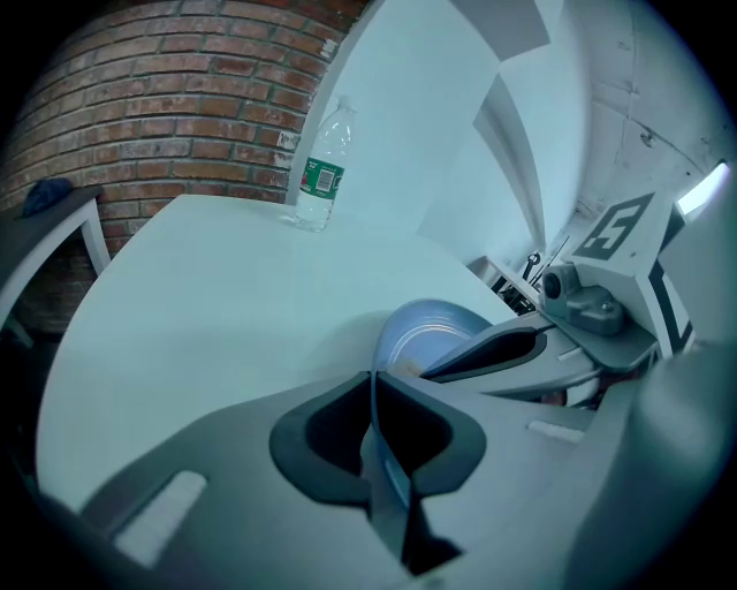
### Checking: how far is the surface at (477, 247) from my camera right now in millimetres?
1321 mm

### So is the surface at (221, 204) further from the camera than 600 mm, would you say? Reply YES or NO.
NO

### Of the surface at (442, 290) and the surface at (519, 248), which sits deeper in the scene?
the surface at (519, 248)

### Estimate depth: the surface at (468, 142). (Unit: millimetres)
613 mm

### Please give distance of the surface at (412, 231) from the surface at (213, 279). (Unit: millimetres)
587 mm

### The surface at (213, 279) closer than 320 mm to the lens? Reply YES or NO.
YES

### what's the real distance the surface at (221, 204) to the surface at (477, 247)
(Unit: millimetres)
1610 mm

